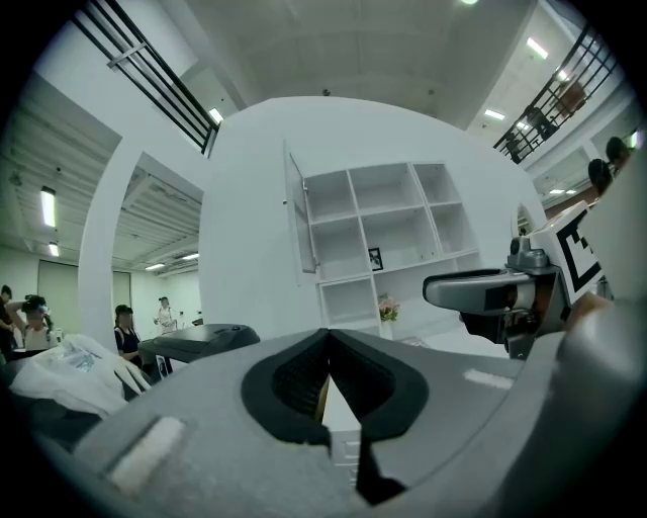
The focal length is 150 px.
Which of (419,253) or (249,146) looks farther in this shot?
(249,146)

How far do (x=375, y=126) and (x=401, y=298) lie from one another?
1.50 metres

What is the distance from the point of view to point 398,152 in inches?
41.97

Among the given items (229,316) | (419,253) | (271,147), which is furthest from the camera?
(271,147)

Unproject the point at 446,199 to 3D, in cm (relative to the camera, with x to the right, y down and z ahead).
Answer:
(84.4, -39.1, 85.6)

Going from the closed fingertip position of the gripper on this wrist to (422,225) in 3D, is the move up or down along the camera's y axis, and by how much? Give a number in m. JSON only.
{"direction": "up", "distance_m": 0.243}

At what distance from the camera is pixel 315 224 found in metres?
0.82

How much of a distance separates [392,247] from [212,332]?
118.7 centimetres

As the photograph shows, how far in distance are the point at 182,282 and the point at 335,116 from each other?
212.39 inches

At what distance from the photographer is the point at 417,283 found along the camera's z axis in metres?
0.93

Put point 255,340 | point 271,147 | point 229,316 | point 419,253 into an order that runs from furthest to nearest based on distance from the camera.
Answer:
point 271,147
point 229,316
point 419,253
point 255,340

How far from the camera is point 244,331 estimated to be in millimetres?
709

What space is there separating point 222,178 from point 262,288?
3.936 feet

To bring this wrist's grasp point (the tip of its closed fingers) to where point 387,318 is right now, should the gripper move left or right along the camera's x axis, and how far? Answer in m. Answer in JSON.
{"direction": "right", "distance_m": 0.357}

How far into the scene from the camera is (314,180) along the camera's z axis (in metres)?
0.91

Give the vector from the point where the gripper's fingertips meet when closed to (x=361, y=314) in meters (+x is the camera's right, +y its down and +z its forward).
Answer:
(0.232, 0.321, 0.826)

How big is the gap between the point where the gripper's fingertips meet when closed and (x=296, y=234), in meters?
0.47

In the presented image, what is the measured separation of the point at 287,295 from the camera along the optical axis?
1028 millimetres

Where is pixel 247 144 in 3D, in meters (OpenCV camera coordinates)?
(-0.824, -1.201, 1.315)

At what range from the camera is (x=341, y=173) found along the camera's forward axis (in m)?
0.87

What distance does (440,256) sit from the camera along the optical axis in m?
0.71

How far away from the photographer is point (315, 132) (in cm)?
120.2

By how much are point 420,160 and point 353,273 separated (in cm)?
110.5

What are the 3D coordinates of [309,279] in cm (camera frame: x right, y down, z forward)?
(-5.8, 9.4, 60.5)

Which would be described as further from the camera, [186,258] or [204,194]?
[186,258]

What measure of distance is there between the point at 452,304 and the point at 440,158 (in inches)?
61.51

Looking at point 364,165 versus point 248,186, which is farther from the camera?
point 248,186
